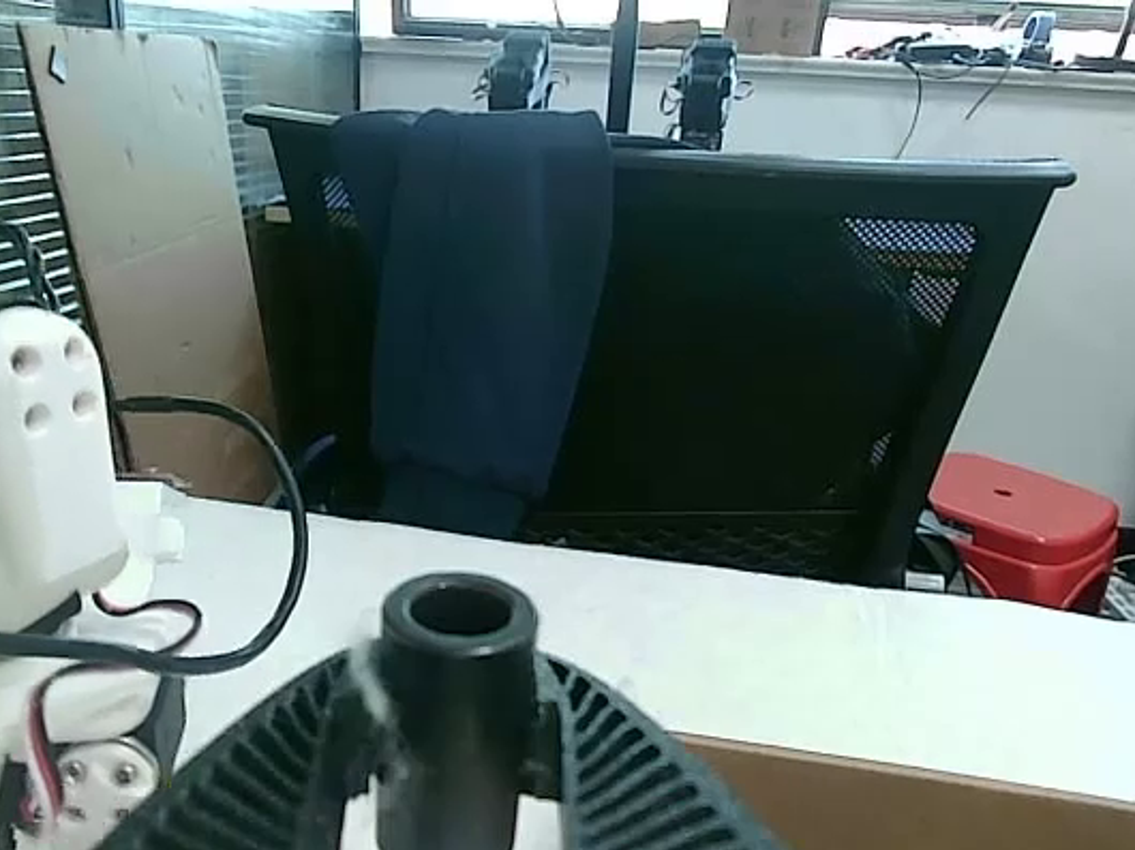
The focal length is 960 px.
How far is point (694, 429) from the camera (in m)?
0.731
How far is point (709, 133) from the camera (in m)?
1.528
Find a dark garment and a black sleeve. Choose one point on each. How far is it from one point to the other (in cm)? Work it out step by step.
Dark garment: pixel (480, 298), depth ≈ 61.1 cm
Black sleeve: pixel (457, 739), depth ≈ 11.9 cm
Difference across the image ≈ 16.4 cm
Depth difference = 61.1 - 11.9 = 49.2 cm
Straight-line distance = √(difference across the image² + depth difference²) = √(16.4² + 49.2²) = 51.9 cm
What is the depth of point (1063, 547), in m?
1.498
